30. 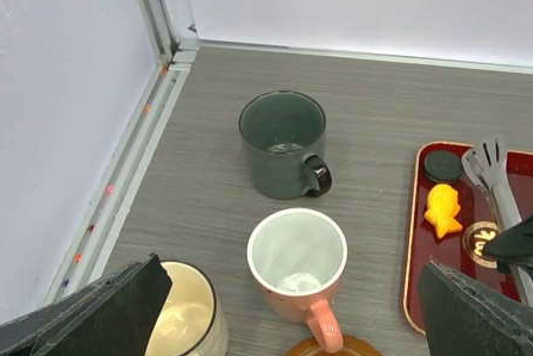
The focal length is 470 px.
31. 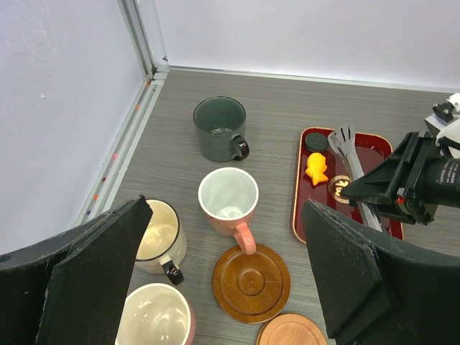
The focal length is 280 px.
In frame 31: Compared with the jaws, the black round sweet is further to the right in the image.
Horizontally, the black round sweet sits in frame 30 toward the right.
